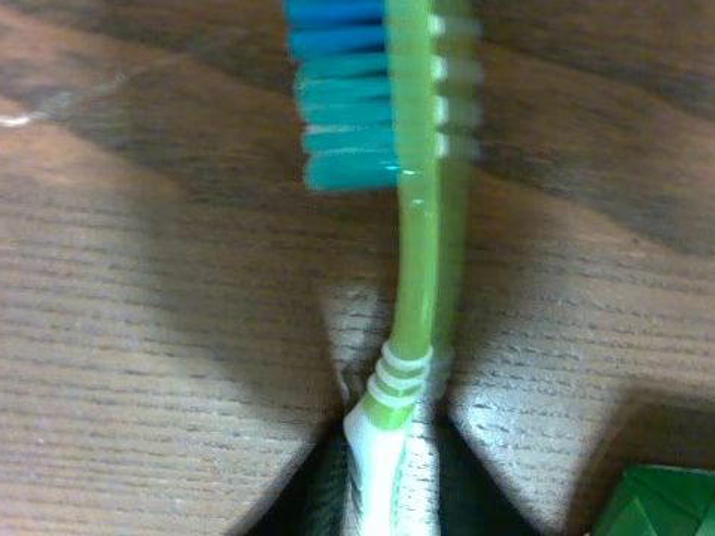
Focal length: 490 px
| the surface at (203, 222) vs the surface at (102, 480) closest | the surface at (203, 222) |
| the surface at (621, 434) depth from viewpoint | 9.3 cm |
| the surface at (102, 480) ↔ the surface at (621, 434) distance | 10.7 cm |
